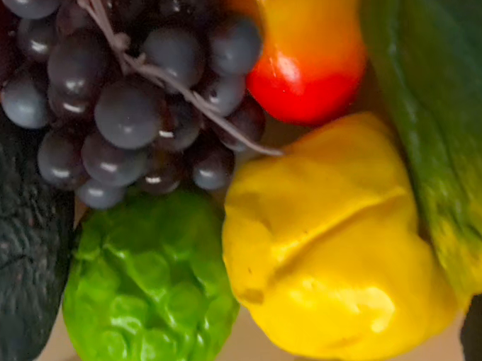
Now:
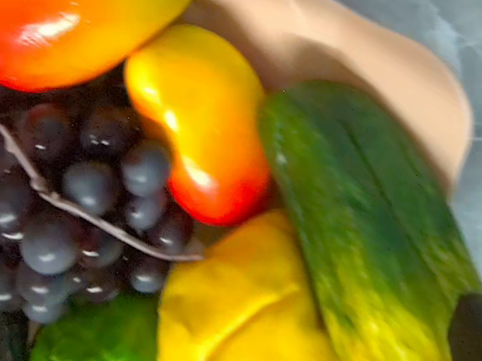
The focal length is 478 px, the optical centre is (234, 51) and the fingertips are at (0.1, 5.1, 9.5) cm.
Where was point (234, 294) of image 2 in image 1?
[327, 194]
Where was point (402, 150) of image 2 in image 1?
out of view
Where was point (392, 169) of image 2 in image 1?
out of view
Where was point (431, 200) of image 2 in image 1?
out of view
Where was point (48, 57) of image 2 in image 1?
out of view
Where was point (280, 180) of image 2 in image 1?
[386, 75]
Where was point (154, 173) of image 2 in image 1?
[245, 50]
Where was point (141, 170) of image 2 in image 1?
[230, 44]
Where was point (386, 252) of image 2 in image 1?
out of view
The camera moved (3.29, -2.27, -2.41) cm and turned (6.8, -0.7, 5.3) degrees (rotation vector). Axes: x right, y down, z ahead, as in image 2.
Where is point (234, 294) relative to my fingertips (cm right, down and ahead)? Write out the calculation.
Same point in image 1: (327, 194)
Lens distortion: small
With the camera's turn undone = (327, 194) rotated by (-6.8, 0.7, -5.3) degrees = (353, 249)
Shift in x = 353 - 234 = 119 px
Pixels from centre = 353 - 234 = 119 px
Depth = (focal length * move right - pixels from centre * move ahead) / shift = (478 * 3.29 - 119 * (-2.41)) / 119 = (1572.62 - (-286.79)) / 119 = 1859.41 / 119 = 15.6 cm
Right of the camera: about 0.0 cm
Down from the camera: about 7.4 cm
From the fingertips = (right, down, depth) - fingertips = (0.0, 7.4, 15.6) - (0.1, 5.1, 9.5) = (-0.1, 2.3, 6.1) cm
Would the fingertips close on that exact spot? no
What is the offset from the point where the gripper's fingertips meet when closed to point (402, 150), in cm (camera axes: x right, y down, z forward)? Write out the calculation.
Same point in image 1: out of view, so can't triangulate
Depth: about 15.7 cm
Right of the camera: about 5.5 cm
Down from the camera: about 3.1 cm
From the fingertips = (right, down, depth) - fingertips = (5.5, 3.1, 15.7) - (0.1, 5.1, 9.5) = (5.4, -2.0, 6.2) cm
Would the fingertips close on that exact spot? no
